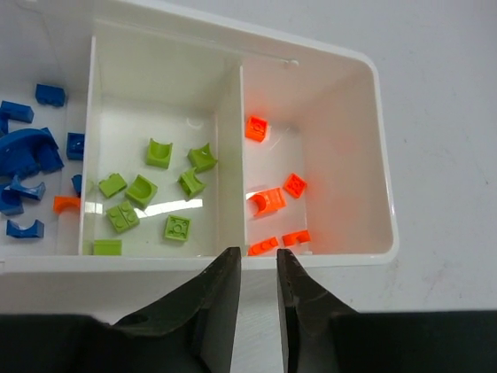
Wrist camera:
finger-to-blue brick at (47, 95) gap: 19.7 centimeters
